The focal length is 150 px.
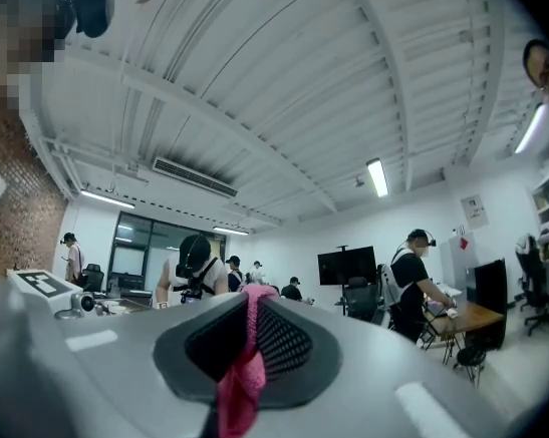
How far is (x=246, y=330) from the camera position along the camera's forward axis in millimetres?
94

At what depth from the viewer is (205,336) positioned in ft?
0.19

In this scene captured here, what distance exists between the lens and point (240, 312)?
89 millimetres

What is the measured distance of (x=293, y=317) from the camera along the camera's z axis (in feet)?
0.23

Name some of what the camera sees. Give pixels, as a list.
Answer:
- cloth (237, 395)

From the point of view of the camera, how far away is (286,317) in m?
0.07
